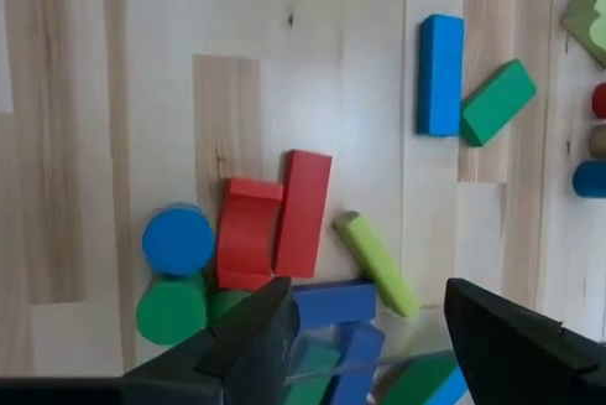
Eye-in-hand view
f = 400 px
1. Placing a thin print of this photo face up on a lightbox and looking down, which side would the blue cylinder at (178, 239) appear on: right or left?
Left
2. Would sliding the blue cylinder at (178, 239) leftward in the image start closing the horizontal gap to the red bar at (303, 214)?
No
